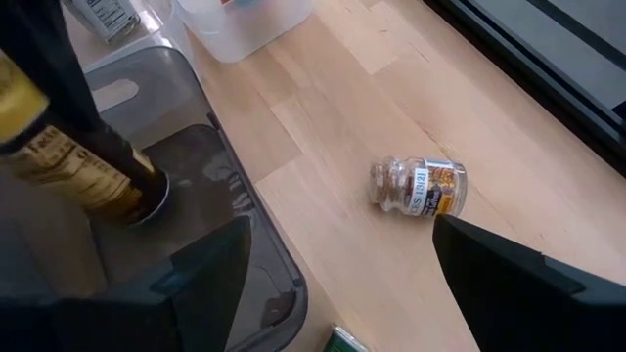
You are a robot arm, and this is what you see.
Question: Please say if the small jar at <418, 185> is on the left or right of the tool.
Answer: Confirmed: right.

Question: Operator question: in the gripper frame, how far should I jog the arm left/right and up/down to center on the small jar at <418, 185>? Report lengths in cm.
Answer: It's 6.0cm to the right and 2.4cm down in the gripper's frame.

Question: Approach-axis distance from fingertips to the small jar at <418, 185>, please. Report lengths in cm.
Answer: Approx. 10.0cm.

